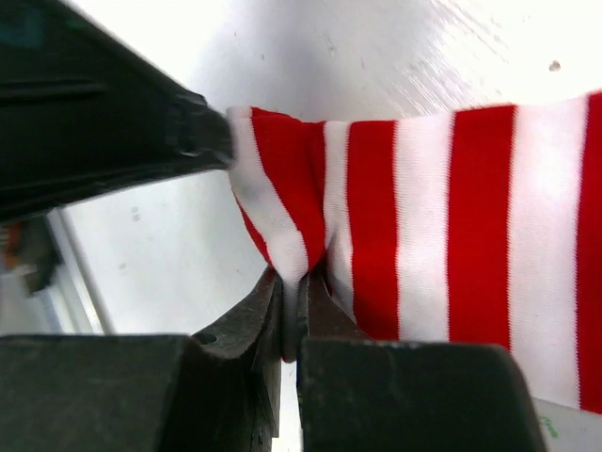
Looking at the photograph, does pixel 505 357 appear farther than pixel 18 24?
No

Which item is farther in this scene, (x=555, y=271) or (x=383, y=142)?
(x=383, y=142)

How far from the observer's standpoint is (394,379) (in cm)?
3.1

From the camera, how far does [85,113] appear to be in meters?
0.08

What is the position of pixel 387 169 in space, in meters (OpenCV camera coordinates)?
(0.026, -0.018, 0.121)

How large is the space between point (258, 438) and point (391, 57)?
11.9 cm

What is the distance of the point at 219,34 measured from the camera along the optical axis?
175 millimetres

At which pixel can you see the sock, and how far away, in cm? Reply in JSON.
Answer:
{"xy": [451, 236], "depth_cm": 11.2}

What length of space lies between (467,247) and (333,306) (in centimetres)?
4.6

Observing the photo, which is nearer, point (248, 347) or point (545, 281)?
point (248, 347)

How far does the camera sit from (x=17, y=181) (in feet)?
0.27

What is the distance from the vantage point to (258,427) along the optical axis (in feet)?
0.23

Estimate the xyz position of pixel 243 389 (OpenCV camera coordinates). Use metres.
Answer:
(-0.009, 0.023, 0.050)

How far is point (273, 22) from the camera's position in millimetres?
155

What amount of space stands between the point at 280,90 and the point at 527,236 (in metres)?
0.11

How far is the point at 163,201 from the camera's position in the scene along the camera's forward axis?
215 millimetres

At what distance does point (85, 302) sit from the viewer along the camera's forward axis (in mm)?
286

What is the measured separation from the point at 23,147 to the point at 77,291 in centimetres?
25.6
